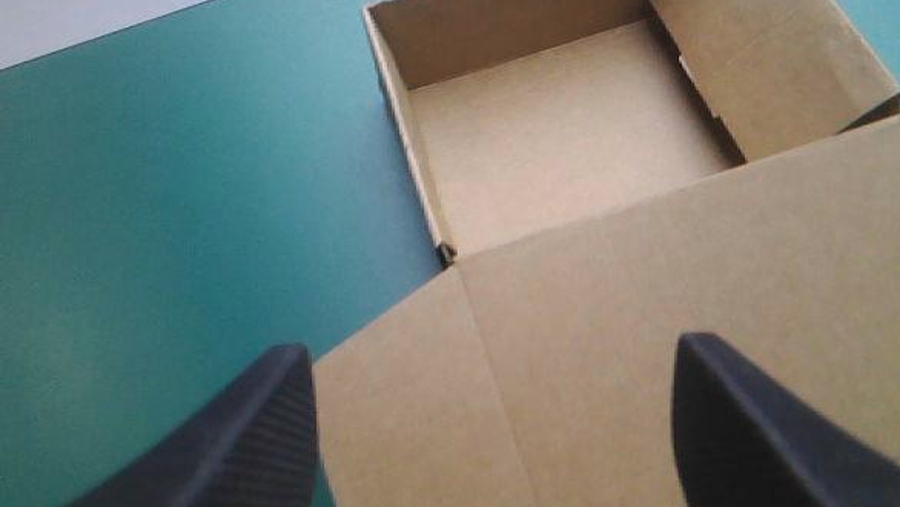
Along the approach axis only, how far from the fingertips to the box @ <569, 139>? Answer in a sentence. That'd be 39.0 centimeters.
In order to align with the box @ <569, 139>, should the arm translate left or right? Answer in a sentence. That's right.
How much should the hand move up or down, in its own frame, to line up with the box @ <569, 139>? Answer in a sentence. Move the gripper 7.6 centimeters down.
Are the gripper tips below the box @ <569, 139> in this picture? Yes.
